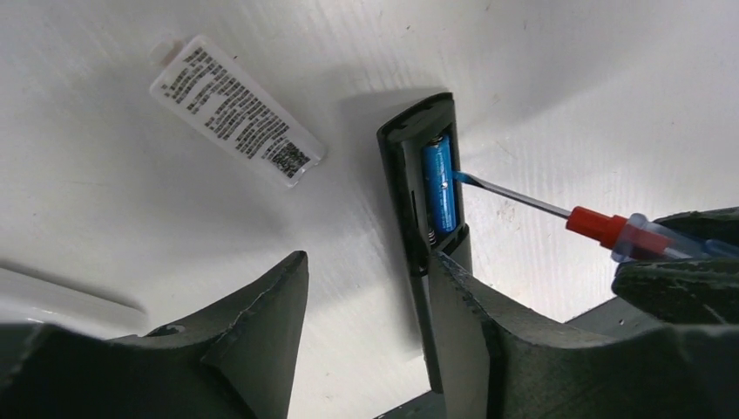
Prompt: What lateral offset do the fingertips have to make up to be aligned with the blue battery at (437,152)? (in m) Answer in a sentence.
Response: In the left-right direction, the blue battery at (437,152) is displaced from the claw by 0.024 m right.

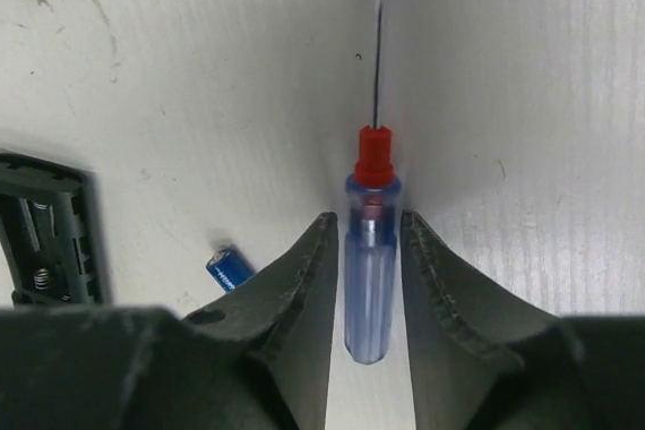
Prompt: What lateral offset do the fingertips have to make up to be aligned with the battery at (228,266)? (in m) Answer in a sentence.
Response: In the left-right direction, the battery at (228,266) is displaced from the claw by 0.050 m left.

